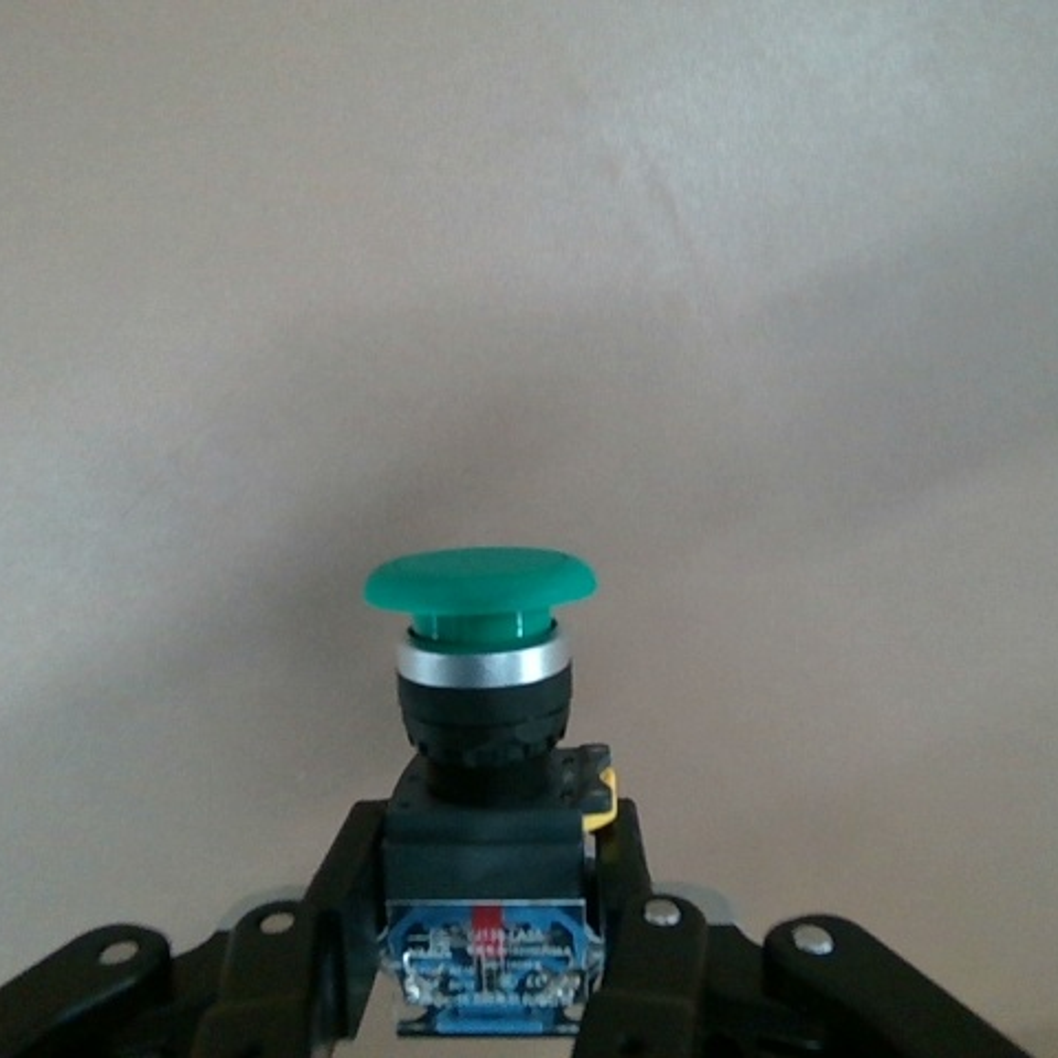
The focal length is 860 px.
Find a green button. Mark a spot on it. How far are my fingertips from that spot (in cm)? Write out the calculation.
Where the fingertips would meet: at (491, 843), depth ≈ 16.4 cm
Green button: at (466, 596), depth ≈ 13.7 cm
Ahead = object depth - fingertip depth = 13.7 - 16.4 = -2.7 cm
Right of the fingertips ≈ -0.2 cm
Down from the fingertips ≈ -5.0 cm
Distance = √(ahead² + right² + down²) = √((-2.7)² + (-0.2)² + (-5.0)²) = 5.7 cm
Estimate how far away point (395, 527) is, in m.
0.28
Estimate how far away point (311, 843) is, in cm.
31.9
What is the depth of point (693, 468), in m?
0.28
